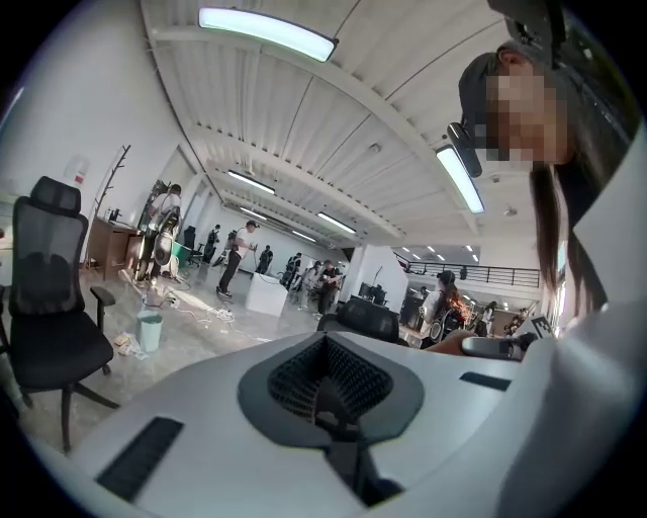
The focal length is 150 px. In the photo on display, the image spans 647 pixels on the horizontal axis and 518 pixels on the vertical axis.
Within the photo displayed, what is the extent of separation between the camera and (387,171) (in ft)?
7.219

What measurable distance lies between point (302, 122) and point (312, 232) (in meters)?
4.132

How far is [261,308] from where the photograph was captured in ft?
9.951

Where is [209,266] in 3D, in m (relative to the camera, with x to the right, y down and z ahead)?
(-4.544, 0.309, 5.233)

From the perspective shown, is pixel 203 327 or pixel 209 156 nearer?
pixel 203 327

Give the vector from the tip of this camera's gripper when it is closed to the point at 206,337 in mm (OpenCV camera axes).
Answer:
(-1403, 880, 1320)

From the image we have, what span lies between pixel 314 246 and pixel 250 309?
12.063ft

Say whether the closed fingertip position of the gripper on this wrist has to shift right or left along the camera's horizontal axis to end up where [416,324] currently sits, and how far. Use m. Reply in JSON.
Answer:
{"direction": "right", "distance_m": 1.452}

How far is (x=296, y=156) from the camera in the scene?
8.317 feet

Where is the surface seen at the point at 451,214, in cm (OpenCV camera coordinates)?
(254.3, -88.0, 249.1)

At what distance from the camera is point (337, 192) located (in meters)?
3.241

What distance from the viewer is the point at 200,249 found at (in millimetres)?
4791

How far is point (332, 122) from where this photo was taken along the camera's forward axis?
64.79 inches

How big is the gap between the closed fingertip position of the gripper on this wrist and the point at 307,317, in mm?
4076

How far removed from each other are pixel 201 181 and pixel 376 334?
6.335 metres

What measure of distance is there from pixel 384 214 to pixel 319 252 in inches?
123.06

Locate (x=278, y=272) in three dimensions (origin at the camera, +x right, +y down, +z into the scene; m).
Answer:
(-1.738, 0.525, 5.628)

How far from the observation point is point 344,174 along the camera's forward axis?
267.5cm

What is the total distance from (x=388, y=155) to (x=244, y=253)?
10.844 ft

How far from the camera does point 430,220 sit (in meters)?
3.006

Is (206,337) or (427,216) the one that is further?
(427,216)

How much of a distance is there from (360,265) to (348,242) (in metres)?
1.140

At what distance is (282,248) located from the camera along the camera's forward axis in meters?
5.667

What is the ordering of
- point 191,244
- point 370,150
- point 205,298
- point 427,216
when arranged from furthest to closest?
point 191,244 → point 427,216 → point 205,298 → point 370,150

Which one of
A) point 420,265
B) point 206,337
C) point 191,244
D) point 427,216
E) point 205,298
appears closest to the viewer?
point 206,337

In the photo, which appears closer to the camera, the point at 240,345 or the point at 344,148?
the point at 240,345

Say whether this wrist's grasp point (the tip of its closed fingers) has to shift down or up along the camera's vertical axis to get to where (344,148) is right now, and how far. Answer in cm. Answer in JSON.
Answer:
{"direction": "up", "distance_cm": 175.6}
